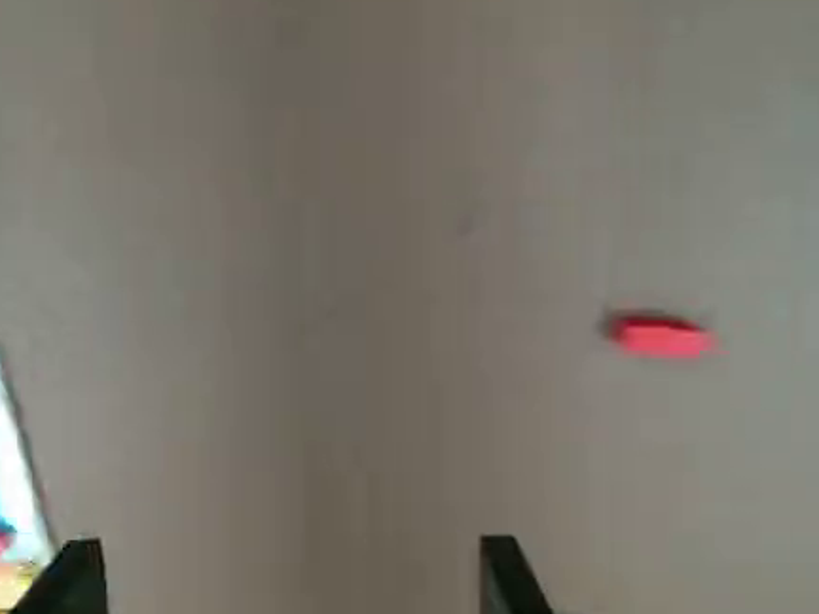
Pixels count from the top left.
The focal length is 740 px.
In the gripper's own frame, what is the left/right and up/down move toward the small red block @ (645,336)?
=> Right: 13.1 centimeters, up: 2.1 centimeters.
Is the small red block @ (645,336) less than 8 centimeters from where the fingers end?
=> No.
